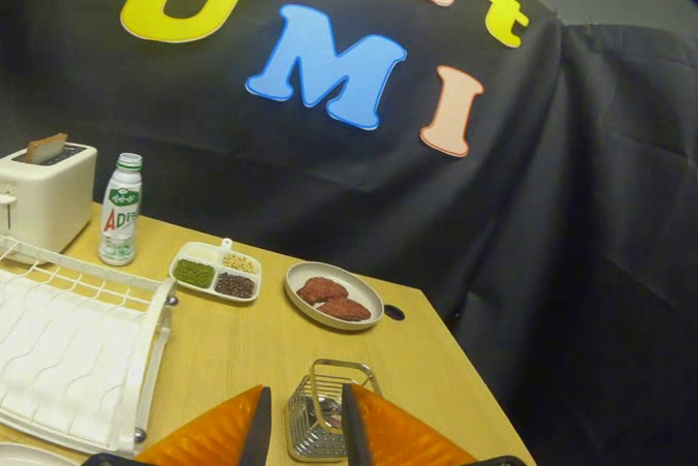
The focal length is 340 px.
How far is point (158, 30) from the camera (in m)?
0.562
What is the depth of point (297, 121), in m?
0.739
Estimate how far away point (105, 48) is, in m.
0.544
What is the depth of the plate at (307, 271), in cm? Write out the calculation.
Actual size ≈ 19.9 cm
Edges: (285, 277), (381, 316)
Apparent size = √((381 − 285)² + (316 − 277)²) = 104 px
Depth = focal length × actual size / apparent size = 340 × 19.9 / 104 = 65.1 cm
